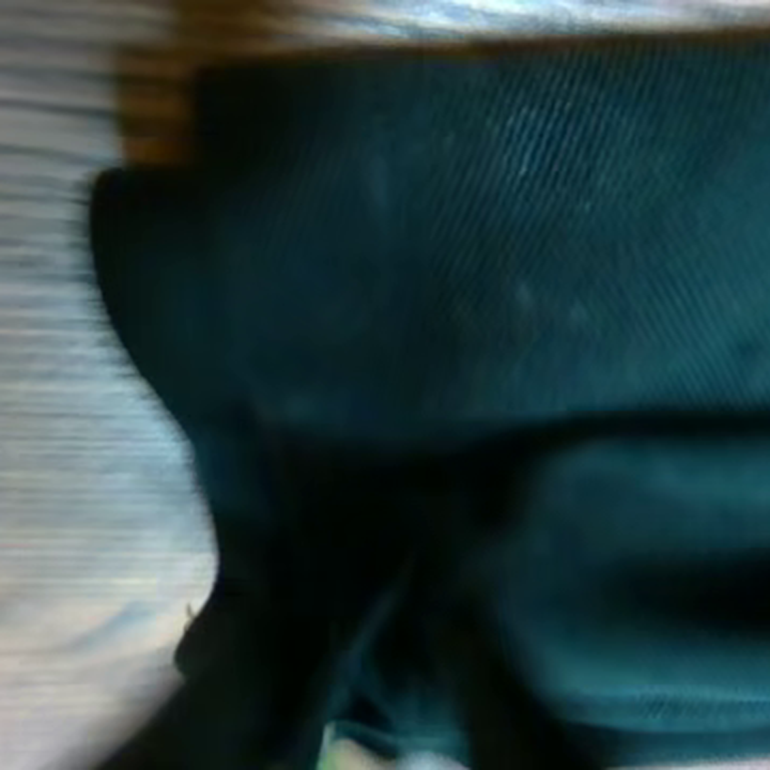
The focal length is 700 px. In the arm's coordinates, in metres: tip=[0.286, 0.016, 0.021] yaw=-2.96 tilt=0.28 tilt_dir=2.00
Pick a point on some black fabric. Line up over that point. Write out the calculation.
Black fabric: at (578, 311)
Spot straight below the gripper: (348, 497)
Offset right in the image: about 0.032 m
Offset up in the image: about 0.034 m
Image right, in the arm's axes = (cos(yaw), sin(yaw)) = (cos(-2.96), sin(-2.96)) = (-0.984, -0.181)
Image up, in the arm's axes = (-sin(yaw), cos(yaw)) = (0.181, -0.984)
Move = offset right * image right + offset up * image up = 0.032 * (-0.984, -0.181) + 0.034 * (0.181, -0.984) = (-0.025, -0.039) m
Goal = tip + move = (0.286, 0.016) + (-0.025, -0.039) = (0.261, -0.023) m
Length of the move = sqrt((-0.025)^2 + (-0.039)^2) = 0.046 m
Lined up before moving (within 0.02 m)? 0.046 >= 0.02, so no
